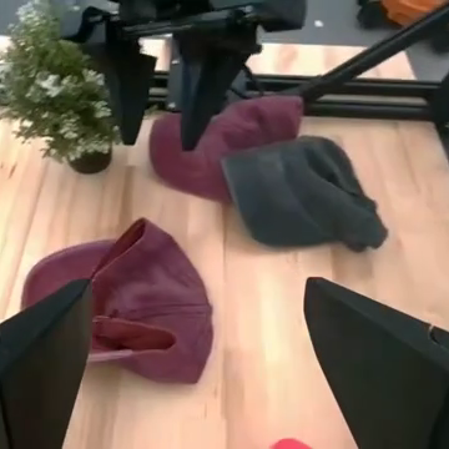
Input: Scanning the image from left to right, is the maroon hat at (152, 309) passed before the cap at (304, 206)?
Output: yes
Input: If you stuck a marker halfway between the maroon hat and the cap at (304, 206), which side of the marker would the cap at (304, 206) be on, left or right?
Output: right
